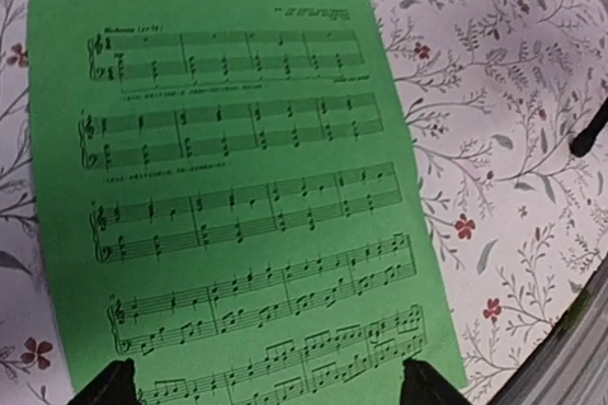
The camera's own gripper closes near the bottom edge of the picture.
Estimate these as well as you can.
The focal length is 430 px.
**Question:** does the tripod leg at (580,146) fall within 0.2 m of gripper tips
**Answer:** No

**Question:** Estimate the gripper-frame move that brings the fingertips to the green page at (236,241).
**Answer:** 0.016 m to the left, then 0.034 m down, then 0.107 m forward

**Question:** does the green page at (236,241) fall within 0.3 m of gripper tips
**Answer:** Yes

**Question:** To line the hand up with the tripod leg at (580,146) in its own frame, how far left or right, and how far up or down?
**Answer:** 0.282 m to the right, then 0.035 m down

